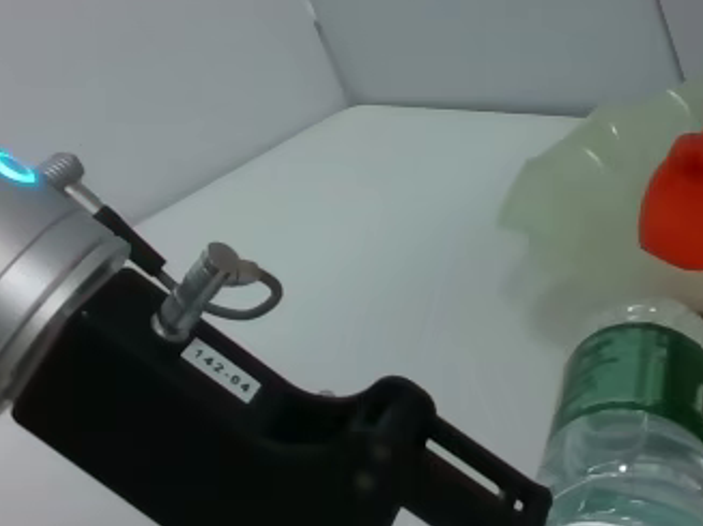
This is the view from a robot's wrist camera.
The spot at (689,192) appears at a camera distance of fifty-six centimetres.
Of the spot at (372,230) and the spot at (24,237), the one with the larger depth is the spot at (372,230).
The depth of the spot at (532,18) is eighty-six centimetres.
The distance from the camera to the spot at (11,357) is thirty-one centimetres.
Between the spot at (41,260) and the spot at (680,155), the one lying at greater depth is the spot at (680,155).
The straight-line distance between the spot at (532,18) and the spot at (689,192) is thirty-three centimetres.
